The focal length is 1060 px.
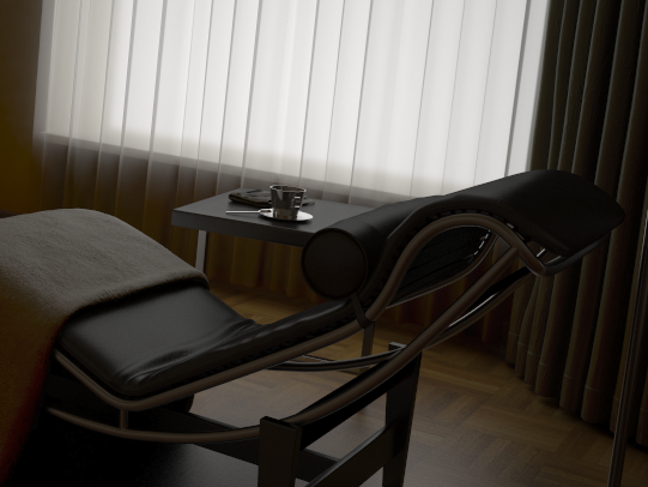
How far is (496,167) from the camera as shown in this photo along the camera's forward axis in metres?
3.60

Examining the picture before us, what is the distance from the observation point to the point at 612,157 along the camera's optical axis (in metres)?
3.00

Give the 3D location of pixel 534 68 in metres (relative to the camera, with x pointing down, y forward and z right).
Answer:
(-0.57, 3.47, 0.68)

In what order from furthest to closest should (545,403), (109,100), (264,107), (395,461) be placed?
(109,100), (264,107), (545,403), (395,461)

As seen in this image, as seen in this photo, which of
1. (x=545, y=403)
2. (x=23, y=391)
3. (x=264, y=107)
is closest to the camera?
(x=23, y=391)

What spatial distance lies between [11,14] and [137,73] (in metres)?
0.79

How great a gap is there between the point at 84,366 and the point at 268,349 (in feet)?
1.41

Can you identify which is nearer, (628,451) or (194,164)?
(628,451)

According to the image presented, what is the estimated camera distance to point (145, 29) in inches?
161

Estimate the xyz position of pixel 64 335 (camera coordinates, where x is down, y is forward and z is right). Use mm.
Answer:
(187, 2146, -531)

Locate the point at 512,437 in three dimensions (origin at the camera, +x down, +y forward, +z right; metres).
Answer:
(0.52, 2.94, 0.50)

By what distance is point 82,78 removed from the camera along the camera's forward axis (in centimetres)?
426

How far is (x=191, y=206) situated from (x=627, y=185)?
1.19m

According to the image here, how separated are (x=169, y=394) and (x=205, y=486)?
46 centimetres

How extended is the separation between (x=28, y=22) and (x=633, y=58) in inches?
104

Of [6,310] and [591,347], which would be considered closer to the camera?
[6,310]

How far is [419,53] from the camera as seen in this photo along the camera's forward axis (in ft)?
12.0

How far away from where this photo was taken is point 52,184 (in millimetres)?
4396

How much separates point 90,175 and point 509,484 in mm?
2357

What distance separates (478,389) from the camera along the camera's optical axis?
10.8 feet

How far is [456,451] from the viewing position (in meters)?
2.79

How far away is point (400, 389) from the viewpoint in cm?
247

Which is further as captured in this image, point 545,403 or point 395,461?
point 545,403
